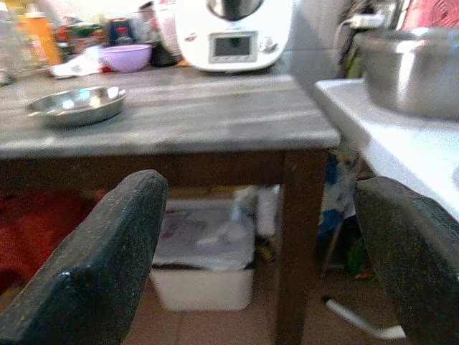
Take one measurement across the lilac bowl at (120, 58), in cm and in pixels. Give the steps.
Real size ~ 12.7 cm
Endpoints: (103, 58), (149, 58)
Apparent size = 149 - 103 = 46 px
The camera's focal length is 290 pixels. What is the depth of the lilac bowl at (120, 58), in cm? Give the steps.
Depth = focal length * real size / apparent size = 290 * 12.7 / 46 = 80.1 cm
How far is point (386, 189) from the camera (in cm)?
8.6
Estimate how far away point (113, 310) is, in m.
0.07
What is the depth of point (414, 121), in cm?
41.5
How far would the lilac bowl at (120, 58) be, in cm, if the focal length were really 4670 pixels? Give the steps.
Depth = focal length * real size / apparent size = 4670 * 12.7 / 46 = 1289.3 cm
